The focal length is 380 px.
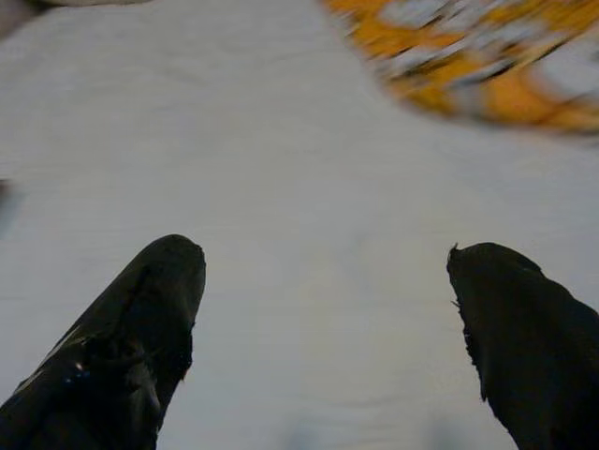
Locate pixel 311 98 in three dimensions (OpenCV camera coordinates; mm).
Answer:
(15, -159, 489)

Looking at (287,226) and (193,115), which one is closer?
(287,226)

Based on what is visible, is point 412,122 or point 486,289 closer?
point 486,289

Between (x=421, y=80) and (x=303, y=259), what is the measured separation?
0.289 metres

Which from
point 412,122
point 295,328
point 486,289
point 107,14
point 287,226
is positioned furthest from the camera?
point 107,14

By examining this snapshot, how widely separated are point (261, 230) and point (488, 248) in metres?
0.250

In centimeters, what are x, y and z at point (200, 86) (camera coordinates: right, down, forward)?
(-14.4, -19.7, 55.0)

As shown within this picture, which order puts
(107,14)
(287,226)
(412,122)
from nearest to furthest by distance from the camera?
(287,226), (412,122), (107,14)

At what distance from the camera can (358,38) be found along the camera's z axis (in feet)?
1.964

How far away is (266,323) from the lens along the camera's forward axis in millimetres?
266

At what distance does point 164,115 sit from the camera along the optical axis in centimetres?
49.7

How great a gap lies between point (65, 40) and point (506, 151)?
34.58 inches

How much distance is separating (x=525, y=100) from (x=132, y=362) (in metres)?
0.441

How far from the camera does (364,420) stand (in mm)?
222

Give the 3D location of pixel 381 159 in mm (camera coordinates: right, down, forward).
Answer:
(83, -63, 385)

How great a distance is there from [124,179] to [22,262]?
12.2 cm

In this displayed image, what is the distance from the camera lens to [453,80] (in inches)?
17.09

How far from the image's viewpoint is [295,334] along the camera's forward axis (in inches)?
10.21

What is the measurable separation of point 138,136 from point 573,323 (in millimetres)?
485

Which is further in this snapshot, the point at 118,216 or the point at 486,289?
the point at 118,216

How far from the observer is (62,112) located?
0.530m

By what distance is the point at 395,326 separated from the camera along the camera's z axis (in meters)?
0.257

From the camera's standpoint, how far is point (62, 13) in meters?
0.918
